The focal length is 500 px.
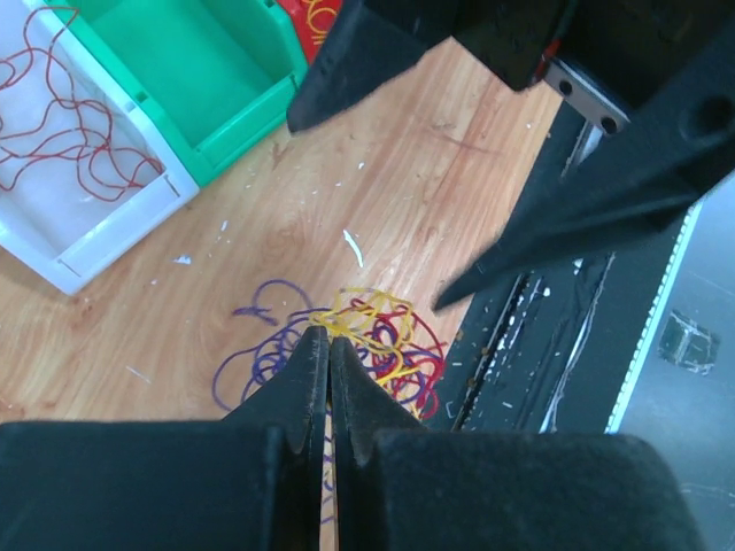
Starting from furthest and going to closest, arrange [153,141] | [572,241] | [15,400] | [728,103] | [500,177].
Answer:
1. [500,177]
2. [15,400]
3. [153,141]
4. [572,241]
5. [728,103]

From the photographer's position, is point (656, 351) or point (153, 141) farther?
point (656, 351)

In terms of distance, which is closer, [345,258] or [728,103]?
[728,103]

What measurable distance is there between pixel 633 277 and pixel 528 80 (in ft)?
1.13

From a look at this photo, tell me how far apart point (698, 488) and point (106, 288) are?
1.736 feet

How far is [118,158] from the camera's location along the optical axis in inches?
14.69

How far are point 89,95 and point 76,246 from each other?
12.7 cm

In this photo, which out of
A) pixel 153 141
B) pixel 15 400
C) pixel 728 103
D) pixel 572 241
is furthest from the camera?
pixel 15 400

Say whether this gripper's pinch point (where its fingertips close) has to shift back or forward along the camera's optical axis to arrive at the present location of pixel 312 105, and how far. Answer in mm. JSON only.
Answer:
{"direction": "forward", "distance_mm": 22}

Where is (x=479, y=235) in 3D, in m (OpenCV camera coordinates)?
(0.096, -0.034, 0.441)

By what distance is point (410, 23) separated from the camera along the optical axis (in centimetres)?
17.3

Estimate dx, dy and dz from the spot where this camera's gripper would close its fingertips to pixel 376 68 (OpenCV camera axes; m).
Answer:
(0.015, -0.094, 0.030)

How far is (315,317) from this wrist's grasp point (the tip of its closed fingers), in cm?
25.3

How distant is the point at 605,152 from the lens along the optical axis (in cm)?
12.3

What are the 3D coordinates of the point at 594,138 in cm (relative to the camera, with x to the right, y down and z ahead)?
(21.3, -13.0, 48.4)

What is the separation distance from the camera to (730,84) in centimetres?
10.7

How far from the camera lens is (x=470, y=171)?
44.8cm

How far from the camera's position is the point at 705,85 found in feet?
0.36

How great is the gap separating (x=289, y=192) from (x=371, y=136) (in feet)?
0.29

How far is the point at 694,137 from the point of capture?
114 mm

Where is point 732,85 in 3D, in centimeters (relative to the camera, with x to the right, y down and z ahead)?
(7.5, -3.9, 10.7)

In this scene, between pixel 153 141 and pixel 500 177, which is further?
pixel 500 177

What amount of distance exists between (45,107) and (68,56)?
78 millimetres

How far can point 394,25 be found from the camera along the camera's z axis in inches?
6.63

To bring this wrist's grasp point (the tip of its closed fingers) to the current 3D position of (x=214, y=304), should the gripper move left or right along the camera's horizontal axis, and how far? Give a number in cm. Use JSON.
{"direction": "left", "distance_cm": 10.9}

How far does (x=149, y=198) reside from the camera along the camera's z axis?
1.125 feet

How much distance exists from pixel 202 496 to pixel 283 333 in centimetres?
36.3
